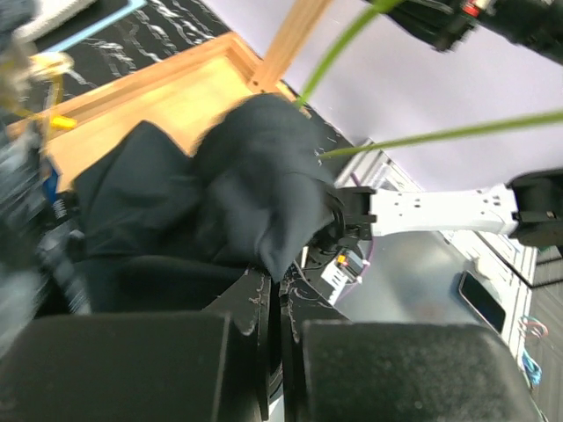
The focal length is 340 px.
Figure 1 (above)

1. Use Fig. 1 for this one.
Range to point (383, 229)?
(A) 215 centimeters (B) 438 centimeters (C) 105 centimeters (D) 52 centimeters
D
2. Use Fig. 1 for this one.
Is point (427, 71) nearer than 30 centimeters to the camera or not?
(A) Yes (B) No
B
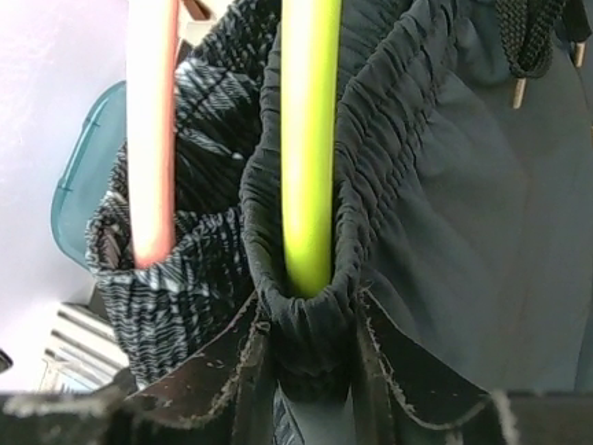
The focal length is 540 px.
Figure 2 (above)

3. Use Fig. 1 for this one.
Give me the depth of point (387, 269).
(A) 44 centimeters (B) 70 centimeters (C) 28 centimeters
B
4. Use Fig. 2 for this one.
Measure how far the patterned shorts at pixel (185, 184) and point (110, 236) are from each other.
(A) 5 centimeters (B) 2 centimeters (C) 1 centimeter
B
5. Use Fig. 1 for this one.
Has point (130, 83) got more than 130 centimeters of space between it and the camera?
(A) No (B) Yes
A
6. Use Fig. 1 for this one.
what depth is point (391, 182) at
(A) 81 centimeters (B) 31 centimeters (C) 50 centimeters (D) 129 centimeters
A
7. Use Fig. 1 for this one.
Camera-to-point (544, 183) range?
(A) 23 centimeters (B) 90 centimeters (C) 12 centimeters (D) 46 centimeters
D
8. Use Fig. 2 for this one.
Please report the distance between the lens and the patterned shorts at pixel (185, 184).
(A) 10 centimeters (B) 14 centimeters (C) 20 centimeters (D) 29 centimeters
B
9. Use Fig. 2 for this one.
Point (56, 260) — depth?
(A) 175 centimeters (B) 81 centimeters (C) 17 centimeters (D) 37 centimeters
B
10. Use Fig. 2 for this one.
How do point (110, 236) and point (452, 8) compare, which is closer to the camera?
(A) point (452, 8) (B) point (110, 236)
B
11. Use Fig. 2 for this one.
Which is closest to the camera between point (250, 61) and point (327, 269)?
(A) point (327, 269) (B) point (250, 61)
A
